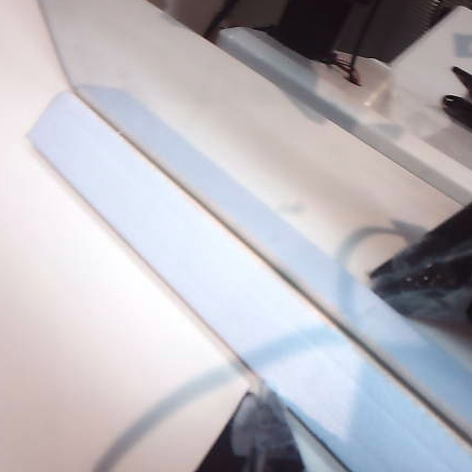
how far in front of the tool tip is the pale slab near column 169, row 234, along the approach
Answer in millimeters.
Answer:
34 mm.
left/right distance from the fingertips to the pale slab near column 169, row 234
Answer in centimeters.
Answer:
2.4 cm to the left.
